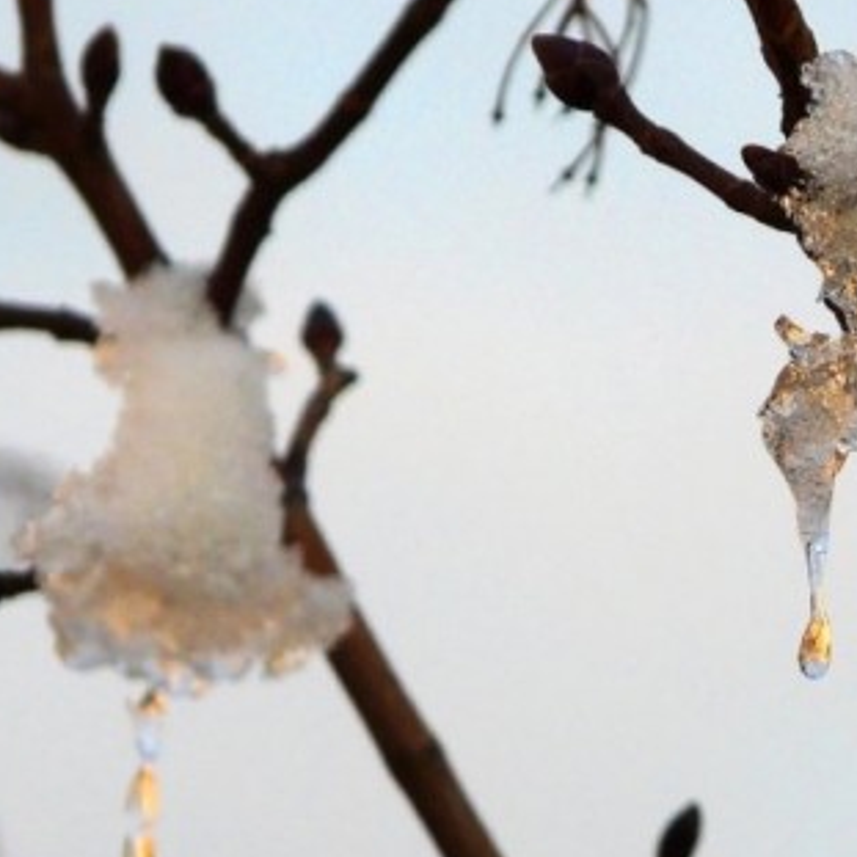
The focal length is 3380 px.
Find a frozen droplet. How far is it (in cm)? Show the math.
Position in the image: (819, 615)
Opposite edges: (817, 535), (817, 676)
Size in pixels = 676 − 535 = 141 px
True size ≈ 1.6 cm
Depth = focal length × true size / size in pixels = 3380 × 1.6 / 141 = 38.4 cm
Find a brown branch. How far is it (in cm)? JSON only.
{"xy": [378, 75], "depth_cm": 31.6}
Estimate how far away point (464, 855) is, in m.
0.31
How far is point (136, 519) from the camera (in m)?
0.33
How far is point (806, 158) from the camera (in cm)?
37.5
